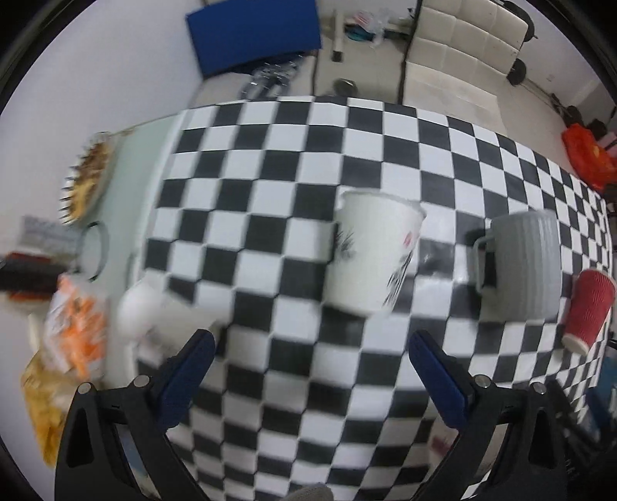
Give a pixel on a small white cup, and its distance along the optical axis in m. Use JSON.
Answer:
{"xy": [139, 308], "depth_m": 0.180}

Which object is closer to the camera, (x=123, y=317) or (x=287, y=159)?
(x=123, y=317)

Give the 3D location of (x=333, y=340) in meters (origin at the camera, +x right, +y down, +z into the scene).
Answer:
(0.022, 0.080, 0.230)

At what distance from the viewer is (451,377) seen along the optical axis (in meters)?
0.073

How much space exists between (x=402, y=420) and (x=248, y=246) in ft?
0.868

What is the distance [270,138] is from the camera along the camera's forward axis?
262 millimetres

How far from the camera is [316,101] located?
26.5cm

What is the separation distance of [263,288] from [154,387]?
17.8cm

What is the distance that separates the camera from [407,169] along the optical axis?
24.5 cm

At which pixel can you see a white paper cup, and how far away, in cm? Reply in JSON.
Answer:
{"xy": [372, 254], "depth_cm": 16.7}

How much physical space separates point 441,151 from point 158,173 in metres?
0.385

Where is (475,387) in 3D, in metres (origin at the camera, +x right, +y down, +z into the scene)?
(0.062, 0.048, 0.064)

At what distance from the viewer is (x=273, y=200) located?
0.252 meters

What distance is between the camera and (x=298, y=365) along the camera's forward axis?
0.229m

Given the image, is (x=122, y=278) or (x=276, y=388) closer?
(x=276, y=388)

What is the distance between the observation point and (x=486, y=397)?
0.188 feet

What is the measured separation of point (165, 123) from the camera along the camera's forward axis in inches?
11.33

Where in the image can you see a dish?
[89, 177]

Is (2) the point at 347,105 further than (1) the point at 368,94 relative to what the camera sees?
No

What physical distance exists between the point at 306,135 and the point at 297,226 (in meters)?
0.118
